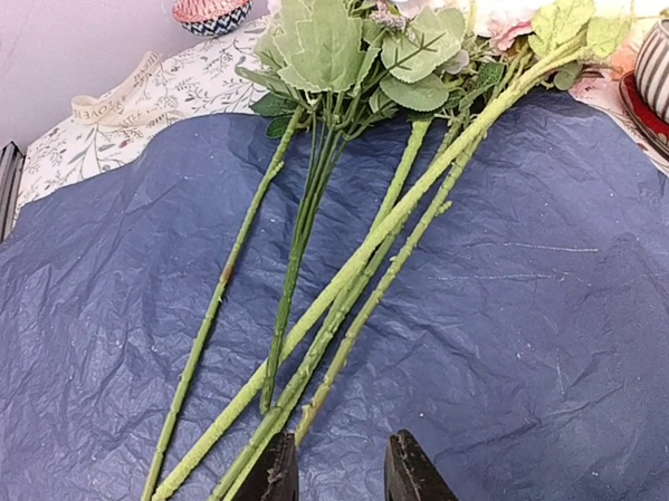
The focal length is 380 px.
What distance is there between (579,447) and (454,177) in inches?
5.81

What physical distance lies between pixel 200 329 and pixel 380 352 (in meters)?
0.095

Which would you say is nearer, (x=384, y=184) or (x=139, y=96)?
(x=384, y=184)

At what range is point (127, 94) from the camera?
0.394 m

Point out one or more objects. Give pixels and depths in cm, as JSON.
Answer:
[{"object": "small patterned bowl", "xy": [211, 6], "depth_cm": 41.4}]

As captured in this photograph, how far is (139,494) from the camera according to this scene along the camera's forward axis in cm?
14.3

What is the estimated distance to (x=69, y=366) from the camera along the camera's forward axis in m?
0.188

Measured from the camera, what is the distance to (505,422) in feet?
0.472

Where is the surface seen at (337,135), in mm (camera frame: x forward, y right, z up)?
(209, 2, 65)

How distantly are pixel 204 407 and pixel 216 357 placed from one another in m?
0.027

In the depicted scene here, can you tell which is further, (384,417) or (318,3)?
(318,3)

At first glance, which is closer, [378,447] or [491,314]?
[378,447]

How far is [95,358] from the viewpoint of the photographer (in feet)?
0.622

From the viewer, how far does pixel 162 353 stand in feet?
0.614

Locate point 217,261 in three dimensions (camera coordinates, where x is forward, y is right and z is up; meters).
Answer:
(0.214, -0.068, -0.006)

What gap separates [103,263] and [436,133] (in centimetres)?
24.2

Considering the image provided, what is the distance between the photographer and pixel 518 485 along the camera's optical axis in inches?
4.95

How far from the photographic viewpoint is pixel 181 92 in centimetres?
36.3
